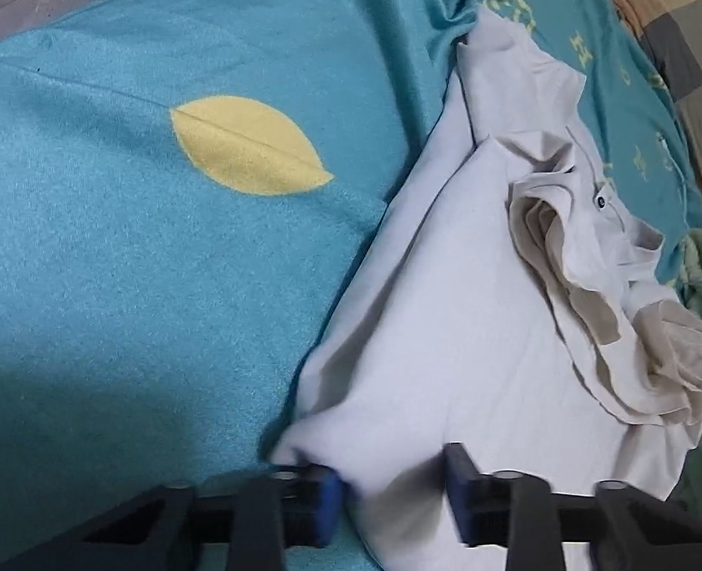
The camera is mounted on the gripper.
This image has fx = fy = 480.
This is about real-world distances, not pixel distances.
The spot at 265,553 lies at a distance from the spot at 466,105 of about 24.5 cm.
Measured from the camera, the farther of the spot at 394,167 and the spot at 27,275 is the spot at 394,167.
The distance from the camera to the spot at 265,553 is 6.9 cm.
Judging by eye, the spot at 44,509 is 10.4 cm from the camera.
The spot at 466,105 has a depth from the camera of 25.1 cm.
